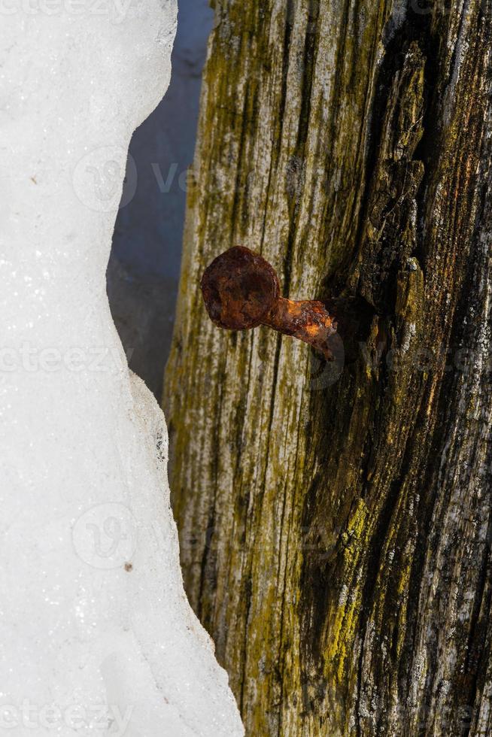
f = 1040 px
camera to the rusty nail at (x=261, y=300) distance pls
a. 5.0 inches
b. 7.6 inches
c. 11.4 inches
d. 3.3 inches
b. 7.6 inches
